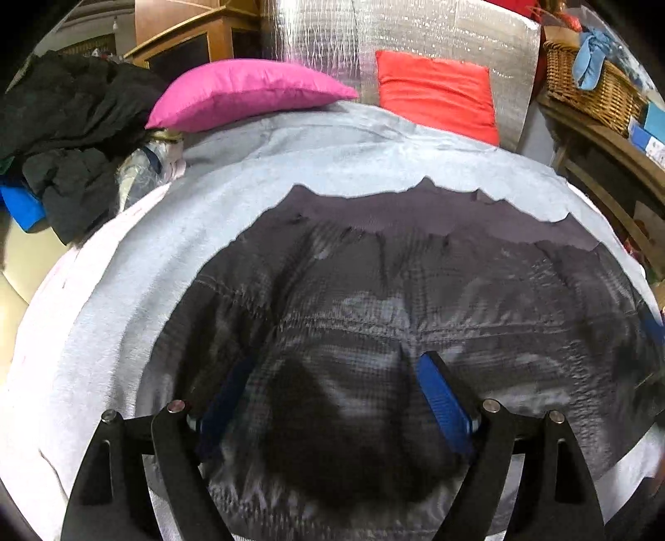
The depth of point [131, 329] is 197 millimeters.
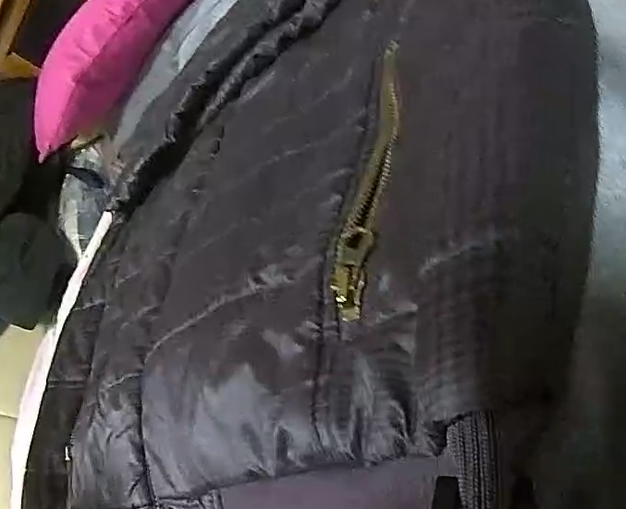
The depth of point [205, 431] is 217 millimeters.
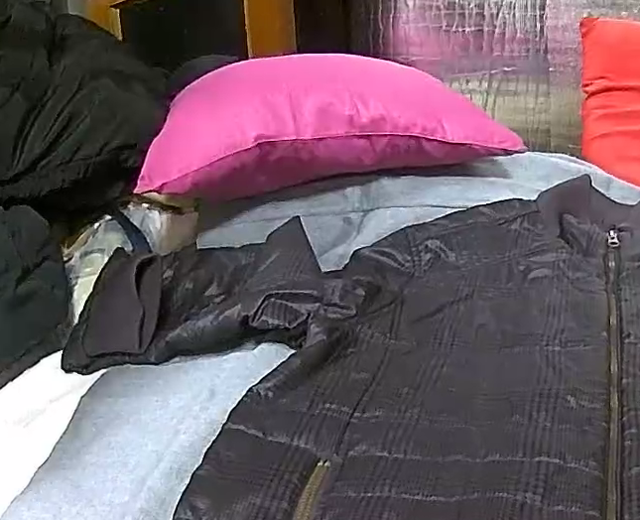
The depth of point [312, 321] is 500 millimeters.
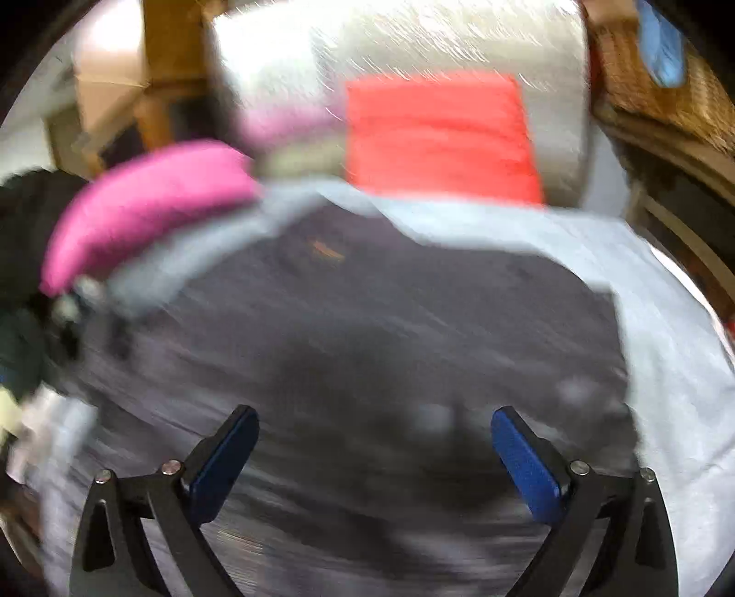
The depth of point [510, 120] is 477 millimeters.
